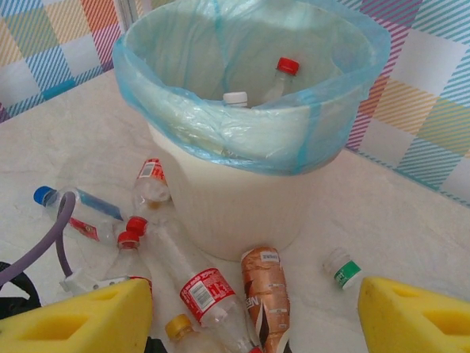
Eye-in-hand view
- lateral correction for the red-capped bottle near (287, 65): Right
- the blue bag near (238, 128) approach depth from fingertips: 17.6 cm
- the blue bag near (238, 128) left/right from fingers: Left 1.2 cm
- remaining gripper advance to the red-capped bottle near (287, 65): 39.5 cm
